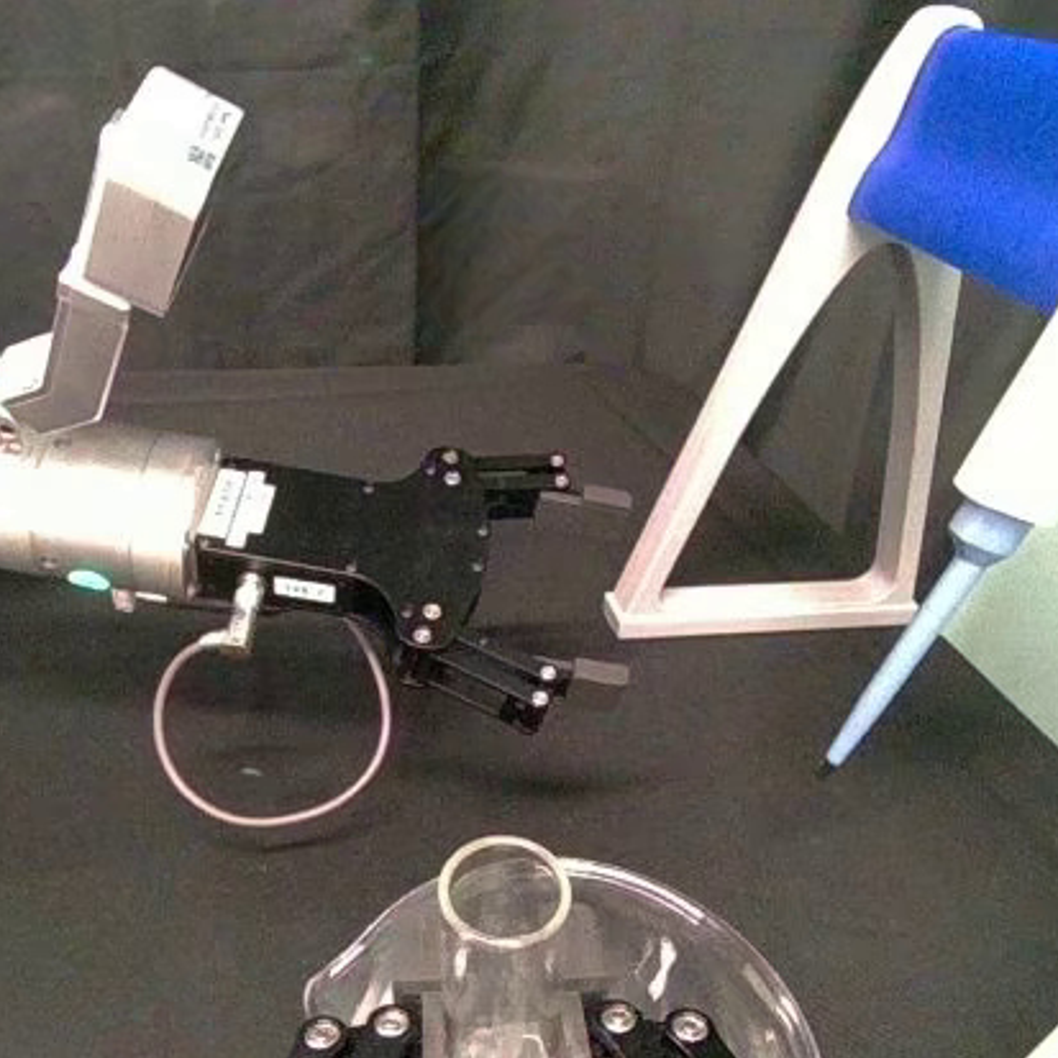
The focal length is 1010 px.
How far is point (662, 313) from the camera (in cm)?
79.3
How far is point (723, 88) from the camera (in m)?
0.691
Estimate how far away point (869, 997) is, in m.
0.346
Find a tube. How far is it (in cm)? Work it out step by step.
Position in the image: (503, 887)
Edge pixels: (441, 988), (554, 988)
Size in pixels = 554 - 441 = 113 px
Physical size ≈ 1.6 cm
Distance from the camera = focal length * physical size / size in pixels = 1010 * 1.6 / 113 = 14.3 cm
